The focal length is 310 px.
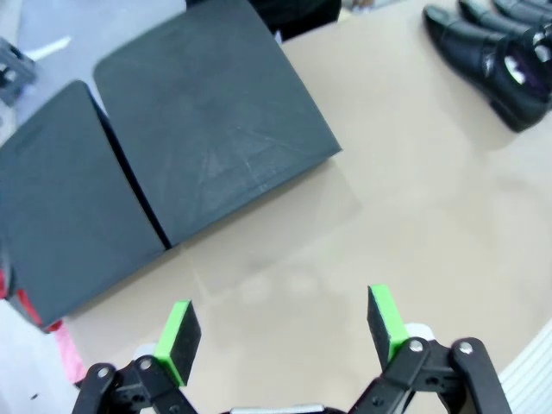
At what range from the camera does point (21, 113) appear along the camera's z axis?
1564mm

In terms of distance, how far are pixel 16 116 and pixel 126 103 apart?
2.14 metres

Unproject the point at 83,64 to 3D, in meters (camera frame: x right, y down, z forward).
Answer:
(-1.267, -0.966, 1.598)

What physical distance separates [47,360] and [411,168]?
1.92m

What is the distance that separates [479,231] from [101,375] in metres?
0.44

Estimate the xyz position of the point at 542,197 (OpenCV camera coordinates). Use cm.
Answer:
(41.7, -2.4, 36.4)

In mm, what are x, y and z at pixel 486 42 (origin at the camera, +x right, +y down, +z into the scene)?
(310, -252, 340)

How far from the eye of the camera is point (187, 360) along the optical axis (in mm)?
112

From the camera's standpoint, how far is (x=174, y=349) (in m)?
0.10

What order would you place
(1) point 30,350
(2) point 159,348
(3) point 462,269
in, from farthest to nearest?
(1) point 30,350 > (3) point 462,269 > (2) point 159,348

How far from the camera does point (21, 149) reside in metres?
0.31

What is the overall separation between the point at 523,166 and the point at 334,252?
0.34 meters

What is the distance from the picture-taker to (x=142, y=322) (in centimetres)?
36.3

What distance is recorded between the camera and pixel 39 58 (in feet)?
5.49

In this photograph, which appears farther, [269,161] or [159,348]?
[269,161]

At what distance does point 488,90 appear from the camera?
36.6 centimetres

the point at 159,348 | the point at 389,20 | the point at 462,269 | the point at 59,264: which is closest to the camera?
the point at 159,348

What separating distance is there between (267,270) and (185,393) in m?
0.20

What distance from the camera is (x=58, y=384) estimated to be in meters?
1.23

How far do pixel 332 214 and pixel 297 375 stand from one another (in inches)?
7.97

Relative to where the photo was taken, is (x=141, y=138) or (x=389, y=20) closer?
(x=141, y=138)

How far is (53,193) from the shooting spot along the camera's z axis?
1.014 feet

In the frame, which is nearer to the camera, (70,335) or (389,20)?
(70,335)
